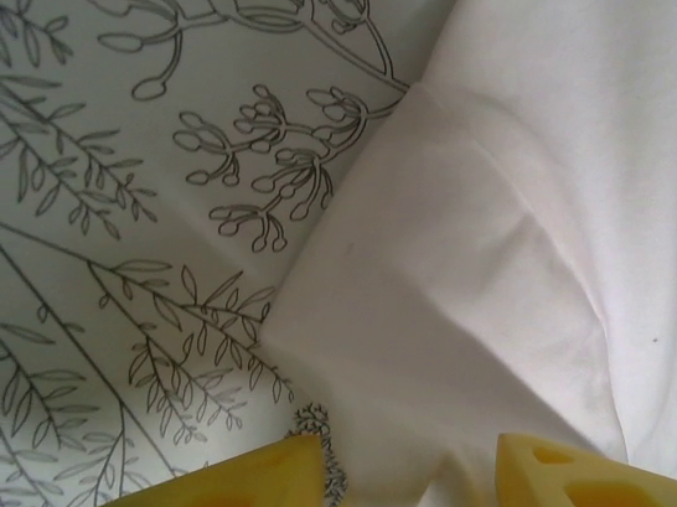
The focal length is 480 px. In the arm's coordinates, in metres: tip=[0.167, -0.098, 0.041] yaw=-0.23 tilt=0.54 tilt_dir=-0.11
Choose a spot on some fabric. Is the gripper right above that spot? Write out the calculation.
Fabric: at (549, 255)
Spot straight below the gripper: (344, 378)
Offset right in the picture: about 0.065 m
Offset up in the picture: about 0.019 m
Picture right, in the arm's axes = (cos(yaw), sin(yaw)) = (cos(-0.23), sin(-0.23)) = (0.974, -0.228)
Picture up, in the arm's axes = (-sin(yaw), cos(yaw)) = (0.228, 0.974)
Move = offset right * picture right + offset up * picture up = 0.065 * (0.974, -0.228) + 0.019 * (0.228, 0.974) = (0.068, 0.004) m
Goal = tip + move = (0.167, -0.098) + (0.068, 0.004) = (0.235, -0.094) m
Length of the move = sqrt(0.068^2 + 0.004^2) = 0.068 m
Lined up (within 0.02 m)? 0.068 >= 0.02, so no
